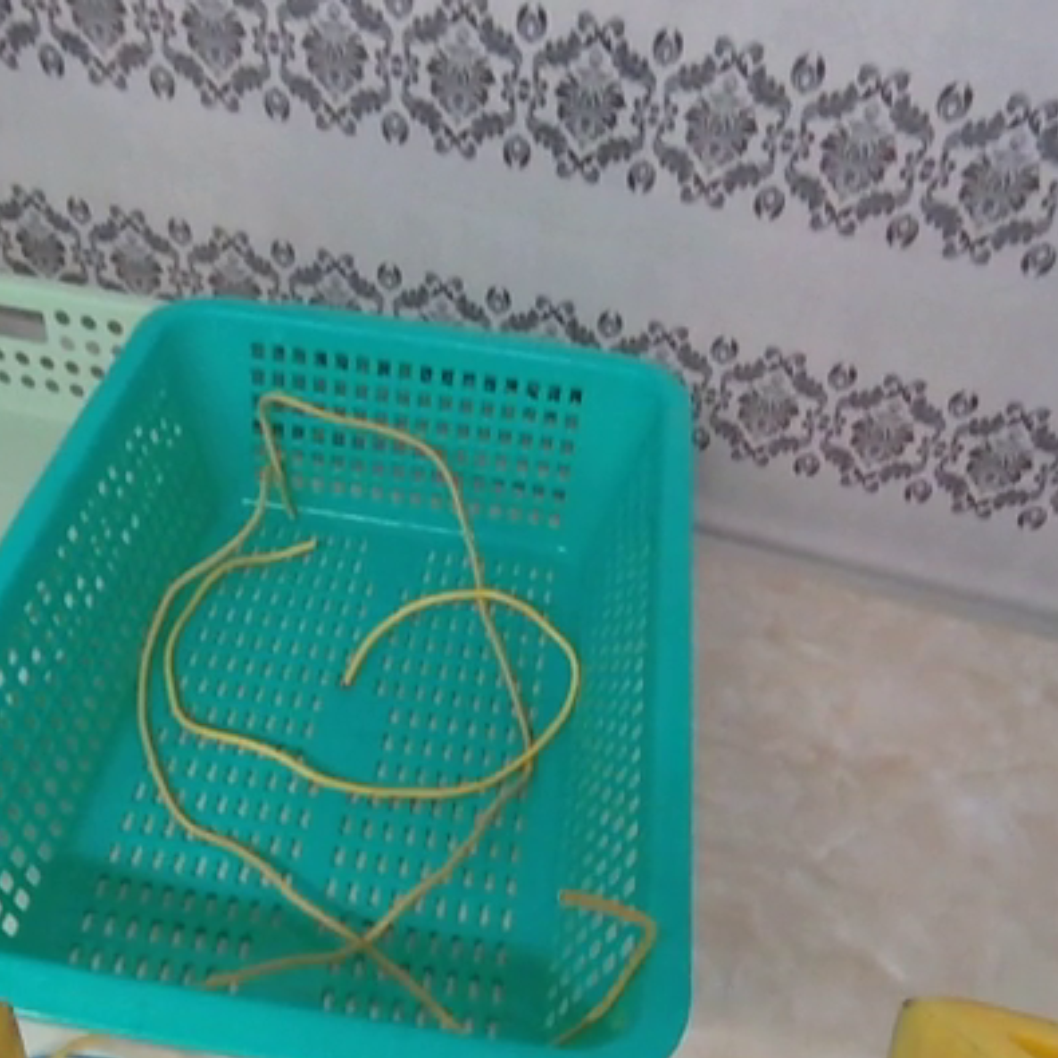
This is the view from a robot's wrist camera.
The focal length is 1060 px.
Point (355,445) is 4.3 centimeters above the table.
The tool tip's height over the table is 29.9 centimeters.
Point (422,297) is 8.4 centimeters above the table.
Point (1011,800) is 0.0 centimeters above the table.
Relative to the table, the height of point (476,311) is 8.3 centimeters.
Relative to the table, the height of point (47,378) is 2.5 centimeters.
